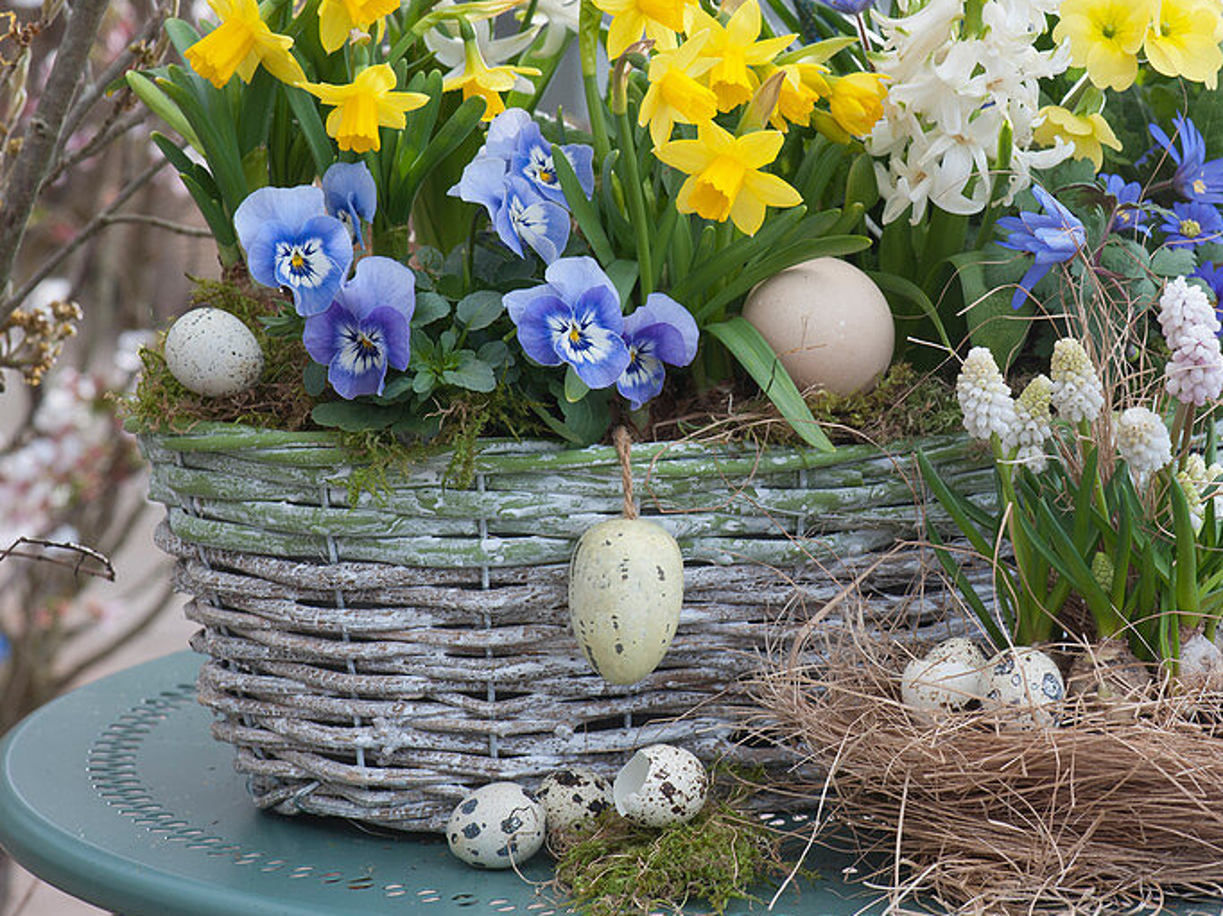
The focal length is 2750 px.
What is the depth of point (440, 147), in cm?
101.4
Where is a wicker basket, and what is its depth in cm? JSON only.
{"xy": [479, 601], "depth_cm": 96.9}
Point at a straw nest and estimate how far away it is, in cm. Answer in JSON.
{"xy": [1146, 791], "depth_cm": 92.3}
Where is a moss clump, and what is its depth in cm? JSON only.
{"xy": [664, 864], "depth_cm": 93.7}
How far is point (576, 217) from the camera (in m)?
0.994
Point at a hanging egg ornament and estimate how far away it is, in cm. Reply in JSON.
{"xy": [624, 596], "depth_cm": 94.0}
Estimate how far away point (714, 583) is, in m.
0.987
